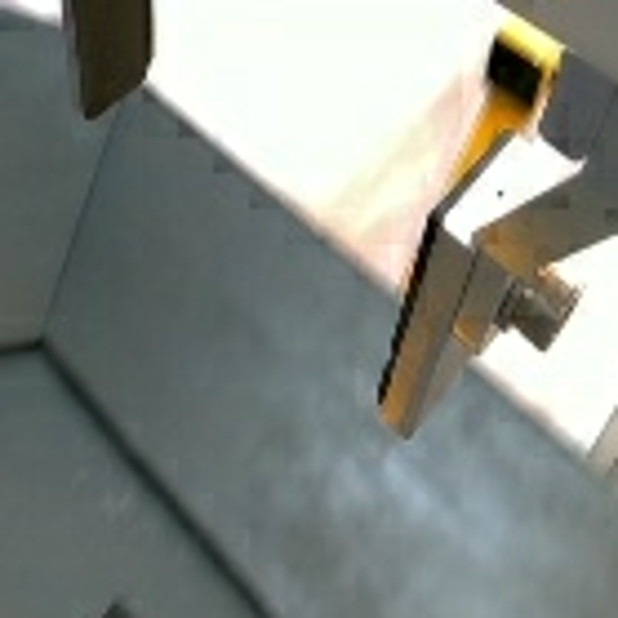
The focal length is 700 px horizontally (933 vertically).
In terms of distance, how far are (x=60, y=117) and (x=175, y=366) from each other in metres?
0.192

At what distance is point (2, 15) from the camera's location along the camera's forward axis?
520mm

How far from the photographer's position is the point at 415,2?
61.7cm

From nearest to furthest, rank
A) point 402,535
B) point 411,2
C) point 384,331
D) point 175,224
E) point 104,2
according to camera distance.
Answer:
point 104,2, point 402,535, point 384,331, point 175,224, point 411,2

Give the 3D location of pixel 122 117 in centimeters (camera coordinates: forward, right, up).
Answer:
(61.4, -16.7, 12.9)

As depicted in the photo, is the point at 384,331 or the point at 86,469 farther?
the point at 384,331

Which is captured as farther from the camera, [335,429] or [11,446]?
[335,429]

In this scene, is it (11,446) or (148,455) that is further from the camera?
(148,455)

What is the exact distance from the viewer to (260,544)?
459 millimetres

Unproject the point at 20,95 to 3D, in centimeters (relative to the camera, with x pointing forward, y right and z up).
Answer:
(52.6, -22.6, 12.7)

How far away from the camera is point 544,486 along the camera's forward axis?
0.481 m

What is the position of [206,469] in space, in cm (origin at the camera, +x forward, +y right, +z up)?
(48.1, -7.2, -8.4)

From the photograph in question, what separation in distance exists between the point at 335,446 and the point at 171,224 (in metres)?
0.196

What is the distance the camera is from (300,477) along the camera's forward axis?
479 millimetres

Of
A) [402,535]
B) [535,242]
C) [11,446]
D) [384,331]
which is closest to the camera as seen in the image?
[535,242]

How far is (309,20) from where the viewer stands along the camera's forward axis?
0.667 meters

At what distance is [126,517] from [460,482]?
223 mm

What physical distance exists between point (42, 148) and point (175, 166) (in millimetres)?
112

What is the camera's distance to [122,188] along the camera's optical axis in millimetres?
582

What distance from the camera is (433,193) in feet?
2.056

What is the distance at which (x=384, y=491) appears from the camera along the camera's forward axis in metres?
0.477

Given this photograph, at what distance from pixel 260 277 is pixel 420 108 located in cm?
18.4

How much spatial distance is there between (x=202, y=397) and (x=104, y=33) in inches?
14.68
